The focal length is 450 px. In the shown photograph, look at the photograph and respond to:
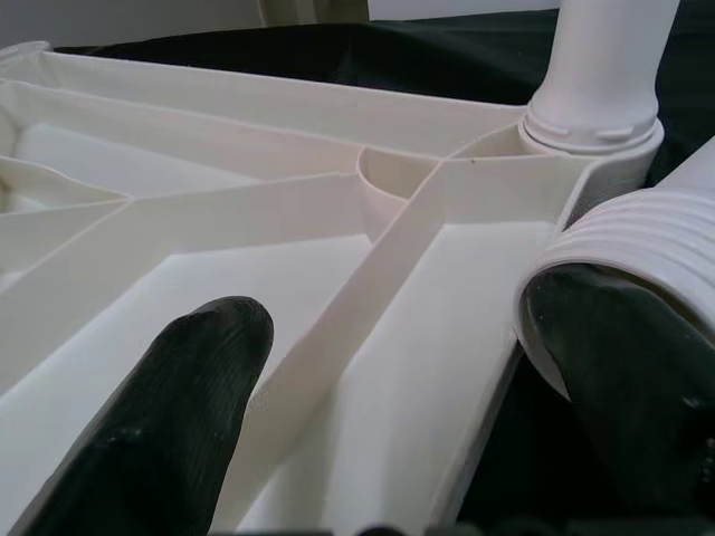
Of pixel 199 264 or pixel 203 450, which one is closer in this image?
pixel 203 450

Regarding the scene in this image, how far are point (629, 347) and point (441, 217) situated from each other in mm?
121

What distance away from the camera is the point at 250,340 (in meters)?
0.09

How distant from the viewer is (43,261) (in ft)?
0.56

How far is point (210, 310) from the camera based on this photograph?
0.283 feet

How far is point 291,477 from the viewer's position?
0.12 m

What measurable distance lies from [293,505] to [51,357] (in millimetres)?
120

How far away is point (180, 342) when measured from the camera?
73 millimetres

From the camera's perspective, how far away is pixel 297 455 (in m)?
0.12

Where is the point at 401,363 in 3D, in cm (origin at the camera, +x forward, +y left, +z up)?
(14.2, -1.3, -3.2)

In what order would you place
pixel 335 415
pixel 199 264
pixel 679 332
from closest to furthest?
pixel 679 332 < pixel 335 415 < pixel 199 264

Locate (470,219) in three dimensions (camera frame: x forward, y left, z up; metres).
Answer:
(0.184, -0.046, 0.017)

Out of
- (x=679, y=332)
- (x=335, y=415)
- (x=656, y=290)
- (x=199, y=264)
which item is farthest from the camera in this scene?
(x=199, y=264)

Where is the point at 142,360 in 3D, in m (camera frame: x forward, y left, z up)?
(0.071, 0.034, -0.016)

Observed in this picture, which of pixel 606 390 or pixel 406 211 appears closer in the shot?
pixel 606 390

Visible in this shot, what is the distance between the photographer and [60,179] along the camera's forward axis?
0.806 feet

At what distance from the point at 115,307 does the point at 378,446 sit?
0.418 feet

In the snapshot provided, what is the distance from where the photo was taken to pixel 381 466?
0.387 feet

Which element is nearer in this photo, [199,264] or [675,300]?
[675,300]

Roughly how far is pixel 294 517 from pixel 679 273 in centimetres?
10.2

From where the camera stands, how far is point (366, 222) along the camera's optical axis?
0.633 ft

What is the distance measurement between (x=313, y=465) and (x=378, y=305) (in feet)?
0.18

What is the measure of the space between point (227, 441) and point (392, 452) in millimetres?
57
